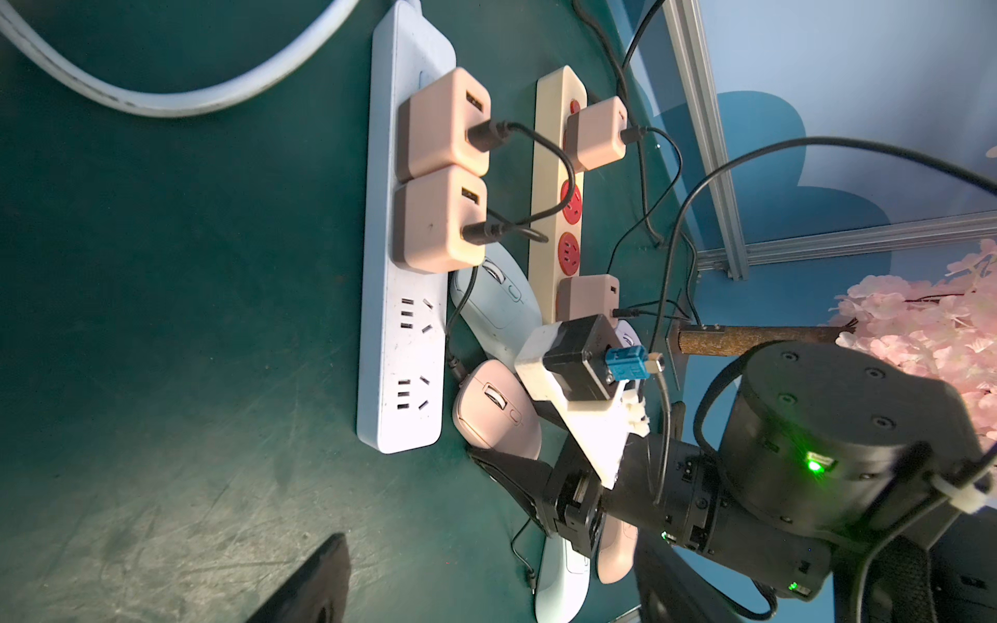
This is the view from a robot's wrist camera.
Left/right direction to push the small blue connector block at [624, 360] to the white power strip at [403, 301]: left.
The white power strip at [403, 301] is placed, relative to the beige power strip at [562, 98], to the left in this shot.
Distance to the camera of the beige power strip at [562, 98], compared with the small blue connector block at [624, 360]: farther.
